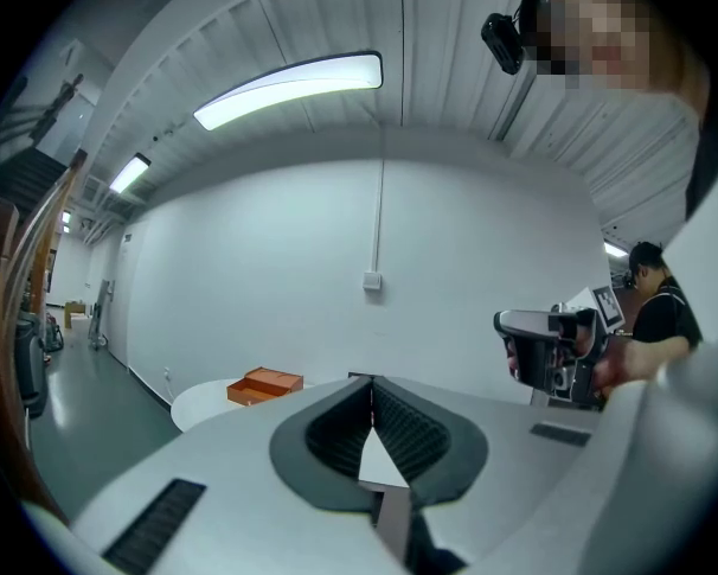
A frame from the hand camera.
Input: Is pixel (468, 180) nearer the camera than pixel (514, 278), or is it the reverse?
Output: pixel (514, 278)
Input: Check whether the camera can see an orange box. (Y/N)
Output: Y
